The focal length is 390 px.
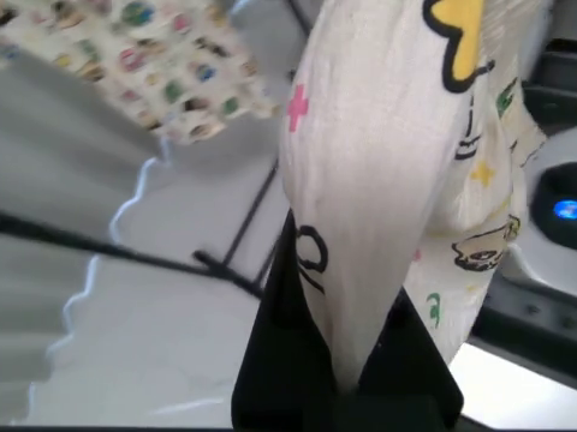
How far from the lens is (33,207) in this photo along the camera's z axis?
1233 millimetres

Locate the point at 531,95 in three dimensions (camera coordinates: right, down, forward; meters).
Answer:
(0.219, -0.109, 0.344)

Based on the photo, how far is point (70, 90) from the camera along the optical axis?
118.7 centimetres

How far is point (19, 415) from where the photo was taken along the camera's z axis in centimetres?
137.8

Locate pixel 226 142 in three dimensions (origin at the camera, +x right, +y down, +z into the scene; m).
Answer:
(-0.224, -0.268, 1.414)

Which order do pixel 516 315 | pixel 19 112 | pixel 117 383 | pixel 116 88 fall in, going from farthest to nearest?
pixel 117 383, pixel 19 112, pixel 116 88, pixel 516 315

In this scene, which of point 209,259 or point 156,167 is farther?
point 156,167

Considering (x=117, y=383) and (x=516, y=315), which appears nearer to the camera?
(x=516, y=315)

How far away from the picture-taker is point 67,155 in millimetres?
1266

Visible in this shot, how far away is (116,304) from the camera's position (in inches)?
54.86

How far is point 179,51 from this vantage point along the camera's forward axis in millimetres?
719

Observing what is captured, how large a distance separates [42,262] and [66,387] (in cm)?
46.1

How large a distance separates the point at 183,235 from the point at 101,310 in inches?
16.52

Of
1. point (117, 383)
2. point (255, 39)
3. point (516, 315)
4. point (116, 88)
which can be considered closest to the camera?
point (516, 315)

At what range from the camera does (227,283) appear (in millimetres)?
1248

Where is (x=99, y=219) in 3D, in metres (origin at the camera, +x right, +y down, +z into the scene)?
(-0.714, 0.012, 1.454)

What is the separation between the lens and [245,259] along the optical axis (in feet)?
4.08

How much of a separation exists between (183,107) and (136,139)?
67.2 cm

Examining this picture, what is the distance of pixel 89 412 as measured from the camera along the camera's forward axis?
1302 millimetres

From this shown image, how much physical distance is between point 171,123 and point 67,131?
0.59 meters

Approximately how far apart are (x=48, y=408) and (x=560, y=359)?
64.36 inches

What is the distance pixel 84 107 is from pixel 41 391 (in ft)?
3.43
